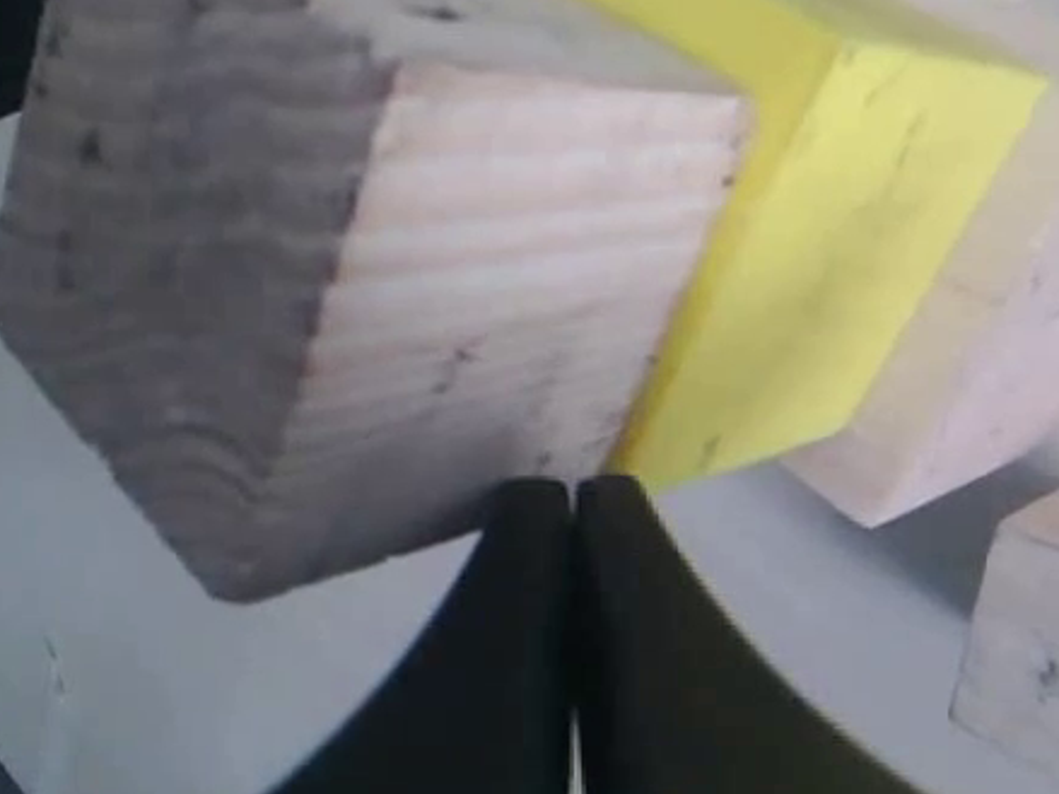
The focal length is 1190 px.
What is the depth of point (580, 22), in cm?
12.0
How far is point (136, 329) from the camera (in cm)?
10.4
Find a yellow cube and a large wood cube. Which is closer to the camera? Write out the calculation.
Yellow cube: at (891, 114), depth ≈ 12.9 cm
Large wood cube: at (360, 208), depth ≈ 8.7 cm
Compare the depths: 8.7 < 12.9
Closer to the camera: large wood cube
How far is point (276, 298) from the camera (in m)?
0.092
